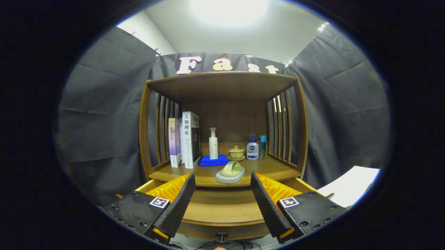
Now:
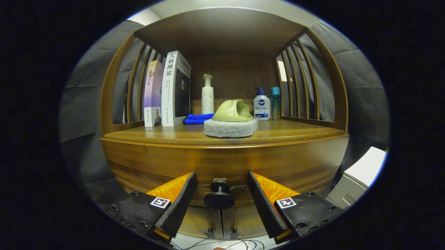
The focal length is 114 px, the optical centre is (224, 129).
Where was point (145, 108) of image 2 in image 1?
[171, 155]
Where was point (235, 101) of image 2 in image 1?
[232, 164]
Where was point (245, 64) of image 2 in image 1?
[241, 111]
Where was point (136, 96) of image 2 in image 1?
[161, 144]
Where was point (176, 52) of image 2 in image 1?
[189, 113]
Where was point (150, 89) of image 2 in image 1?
[173, 142]
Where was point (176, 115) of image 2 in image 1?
[194, 160]
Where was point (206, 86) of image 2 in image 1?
[212, 136]
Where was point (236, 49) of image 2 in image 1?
[234, 99]
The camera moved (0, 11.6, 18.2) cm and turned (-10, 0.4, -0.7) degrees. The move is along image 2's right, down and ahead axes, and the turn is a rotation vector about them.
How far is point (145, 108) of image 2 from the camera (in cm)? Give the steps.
Same point in image 1: (171, 155)
Lens distortion: too large to triangulate
Depth by eye: about 26.6 cm
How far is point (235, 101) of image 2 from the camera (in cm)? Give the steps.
Same point in image 1: (232, 164)
Lens distortion: too large to triangulate
Depth by eye: about 17.0 cm
